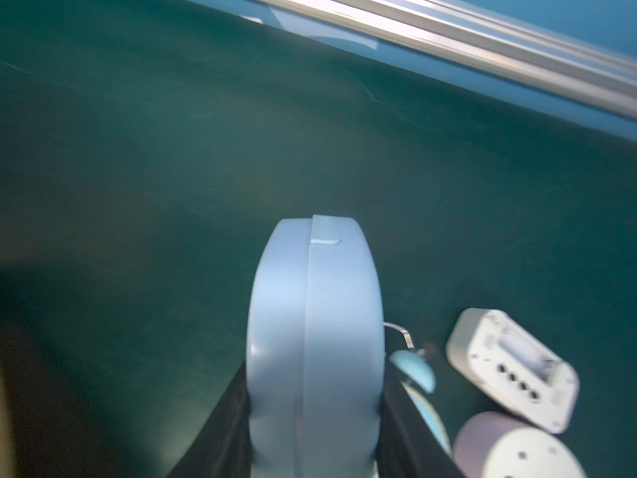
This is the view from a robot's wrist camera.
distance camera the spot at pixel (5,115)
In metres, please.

Roughly 0.237 m.

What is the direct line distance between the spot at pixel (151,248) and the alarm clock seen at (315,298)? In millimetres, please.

Roughly 212 mm.

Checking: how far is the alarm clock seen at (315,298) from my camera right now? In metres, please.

Roughly 0.081 m.

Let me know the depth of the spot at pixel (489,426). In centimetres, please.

Roughly 23.0 cm.

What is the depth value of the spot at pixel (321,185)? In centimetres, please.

Roughly 28.1 cm.

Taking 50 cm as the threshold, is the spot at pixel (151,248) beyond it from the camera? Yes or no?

No.

